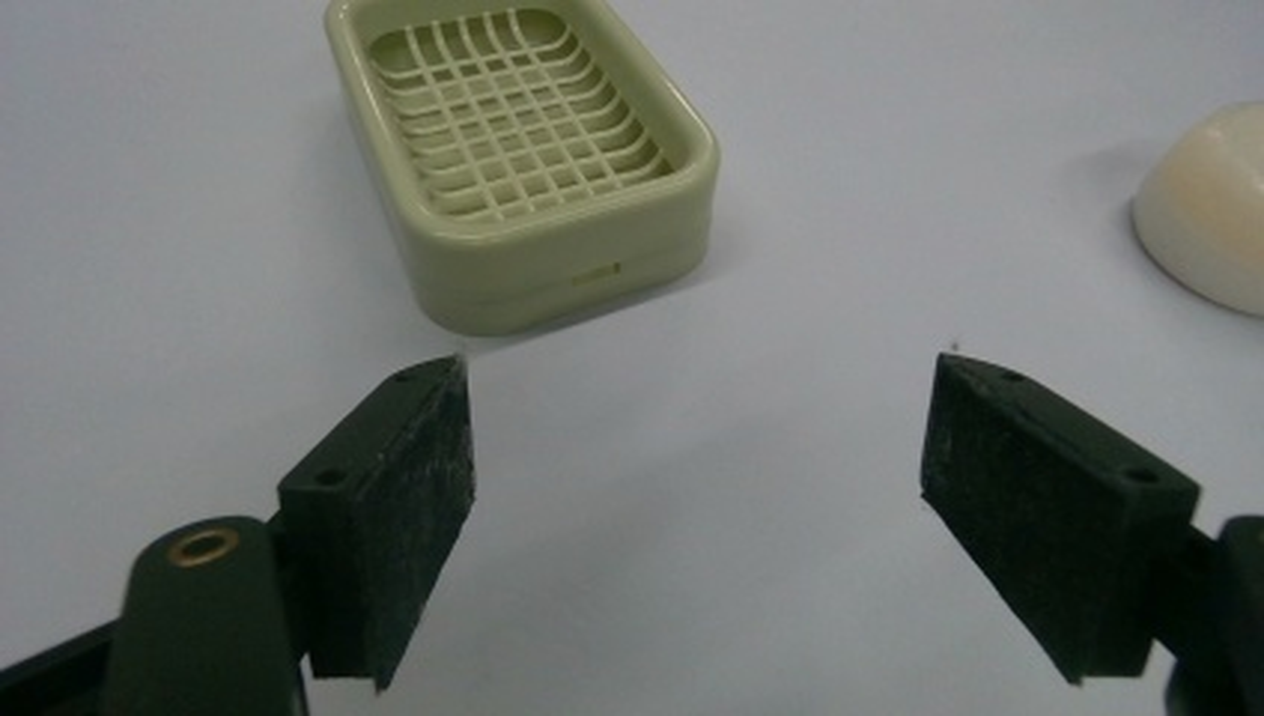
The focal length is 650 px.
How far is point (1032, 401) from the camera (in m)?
0.082
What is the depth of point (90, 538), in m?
0.135
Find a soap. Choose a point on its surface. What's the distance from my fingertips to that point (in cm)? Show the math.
Where the fingertips would meet: at (687, 401), depth: about 11.4 cm
Soap: at (1211, 210), depth: about 18.3 cm
Ahead = object depth - fingertip depth = 18.3 - 11.4 = 6.9 cm
Right of the fingertips: about 15.6 cm
Down from the fingertips: about -5.0 cm
Straight-line distance = sqrt(ahead^2 + right^2 + down^2) = sqrt(6.9^2 + 15.6^2 + (-5.0)^2) = 17.8 cm
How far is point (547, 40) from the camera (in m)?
0.224
